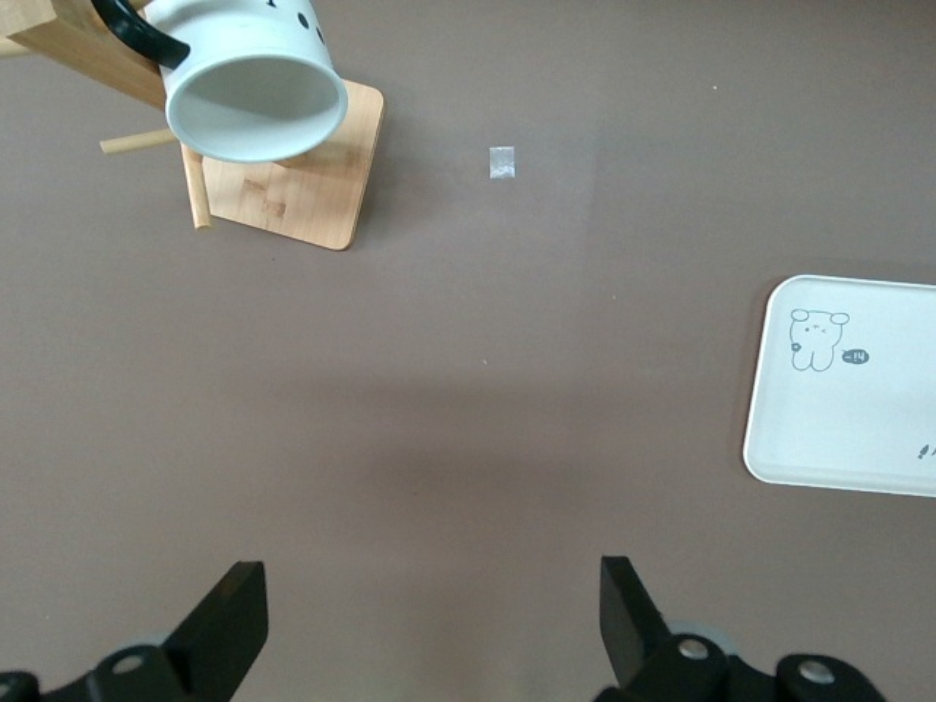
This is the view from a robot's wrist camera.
<question>How distant is the cup from the gripper fingertips? Round it.</question>
<answer>30 centimetres</answer>
